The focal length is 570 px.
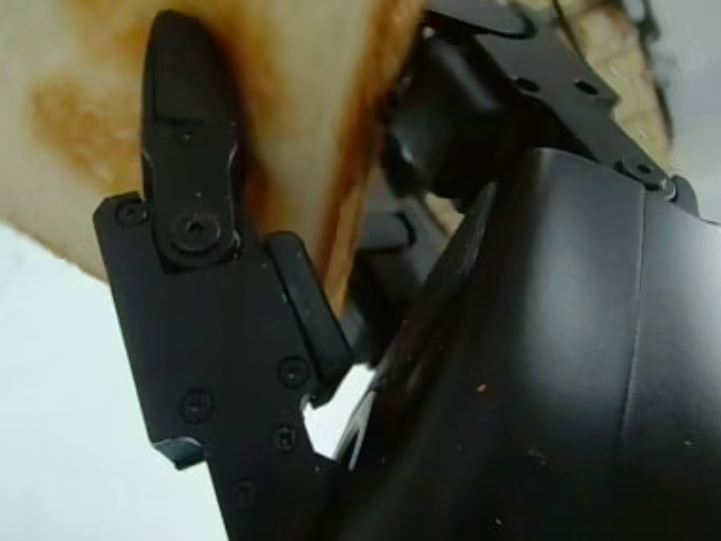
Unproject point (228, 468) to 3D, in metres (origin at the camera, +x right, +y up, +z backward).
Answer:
(-0.016, -0.024, -0.069)

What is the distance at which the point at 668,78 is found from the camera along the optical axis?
8.972ft

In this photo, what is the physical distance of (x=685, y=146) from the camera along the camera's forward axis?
311.0 cm

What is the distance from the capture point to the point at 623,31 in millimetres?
2581

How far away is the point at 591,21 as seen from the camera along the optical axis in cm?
259.8

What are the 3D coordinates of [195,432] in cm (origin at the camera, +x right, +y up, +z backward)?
(-2.1, -2.0, -7.0)

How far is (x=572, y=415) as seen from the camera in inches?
2.29

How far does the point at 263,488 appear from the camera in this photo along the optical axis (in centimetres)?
6.9

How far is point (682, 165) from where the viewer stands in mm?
3163

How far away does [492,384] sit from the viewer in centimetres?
5.8

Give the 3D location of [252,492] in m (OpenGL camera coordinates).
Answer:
(-0.013, -0.027, -0.068)

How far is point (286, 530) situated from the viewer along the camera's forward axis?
0.067 m
